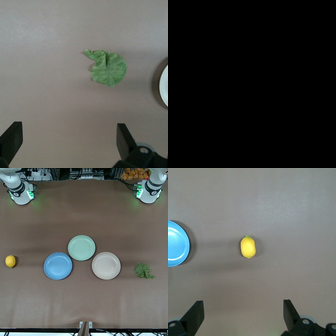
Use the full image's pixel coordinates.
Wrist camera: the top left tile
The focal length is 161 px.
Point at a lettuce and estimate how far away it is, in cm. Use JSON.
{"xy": [108, 68], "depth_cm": 49.9}
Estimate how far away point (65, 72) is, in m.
0.508
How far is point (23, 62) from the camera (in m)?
0.500
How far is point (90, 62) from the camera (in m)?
0.504
